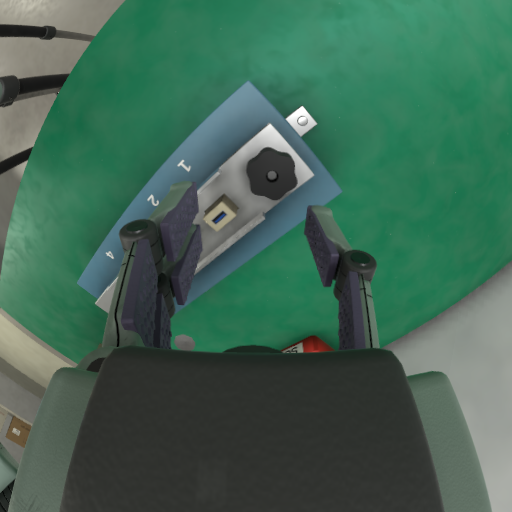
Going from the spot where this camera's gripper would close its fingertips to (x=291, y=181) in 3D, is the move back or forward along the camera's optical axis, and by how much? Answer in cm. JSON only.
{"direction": "forward", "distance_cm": 3.9}

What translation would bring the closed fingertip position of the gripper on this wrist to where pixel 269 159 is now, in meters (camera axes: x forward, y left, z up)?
(0.030, -0.011, 0.051)

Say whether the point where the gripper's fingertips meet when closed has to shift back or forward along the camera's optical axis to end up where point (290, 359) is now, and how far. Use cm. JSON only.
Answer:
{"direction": "back", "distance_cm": 11.0}

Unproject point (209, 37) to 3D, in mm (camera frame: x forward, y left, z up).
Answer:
(176, 42, 197)

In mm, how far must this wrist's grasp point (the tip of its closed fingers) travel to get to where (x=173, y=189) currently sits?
46

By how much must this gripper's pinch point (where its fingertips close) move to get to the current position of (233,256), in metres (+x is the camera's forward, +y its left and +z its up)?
(0.119, 0.020, -0.012)

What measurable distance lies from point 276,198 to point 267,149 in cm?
3.5

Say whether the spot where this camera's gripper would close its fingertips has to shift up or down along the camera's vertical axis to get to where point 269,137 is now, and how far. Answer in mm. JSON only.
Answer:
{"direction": "up", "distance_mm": 72}

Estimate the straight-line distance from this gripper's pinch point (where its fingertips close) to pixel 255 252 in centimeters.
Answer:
11.7

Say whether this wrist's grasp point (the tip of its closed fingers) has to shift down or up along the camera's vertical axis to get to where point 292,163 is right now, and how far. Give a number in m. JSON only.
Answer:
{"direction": "up", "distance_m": 0.049}

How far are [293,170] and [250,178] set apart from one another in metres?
0.029

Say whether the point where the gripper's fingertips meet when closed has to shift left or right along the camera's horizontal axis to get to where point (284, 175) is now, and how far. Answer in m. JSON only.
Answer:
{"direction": "right", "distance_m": 0.021}

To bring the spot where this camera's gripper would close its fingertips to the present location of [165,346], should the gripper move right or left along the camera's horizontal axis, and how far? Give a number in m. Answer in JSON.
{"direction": "left", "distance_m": 0.030}

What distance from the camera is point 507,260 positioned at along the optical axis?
32.4cm

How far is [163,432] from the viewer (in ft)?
0.053

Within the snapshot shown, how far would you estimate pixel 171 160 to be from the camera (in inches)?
7.67

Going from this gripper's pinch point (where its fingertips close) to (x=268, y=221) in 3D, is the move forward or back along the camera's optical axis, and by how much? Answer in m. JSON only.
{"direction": "forward", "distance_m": 0.097}

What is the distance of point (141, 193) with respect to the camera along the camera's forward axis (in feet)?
0.693

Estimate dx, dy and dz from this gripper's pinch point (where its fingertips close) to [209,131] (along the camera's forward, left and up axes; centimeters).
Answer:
(5.0, 3.4, 8.3)
